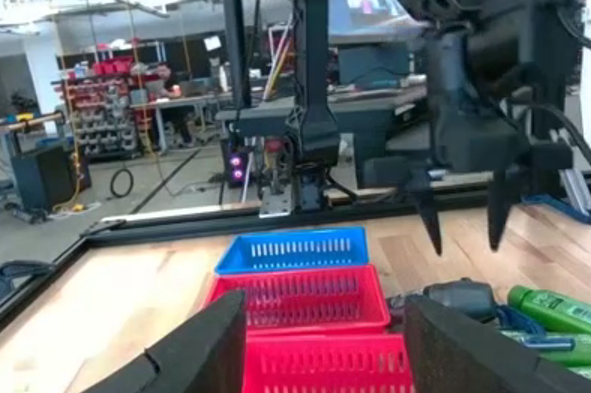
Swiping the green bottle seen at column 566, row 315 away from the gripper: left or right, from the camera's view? Right
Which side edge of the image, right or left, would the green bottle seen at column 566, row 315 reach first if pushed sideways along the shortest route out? Right
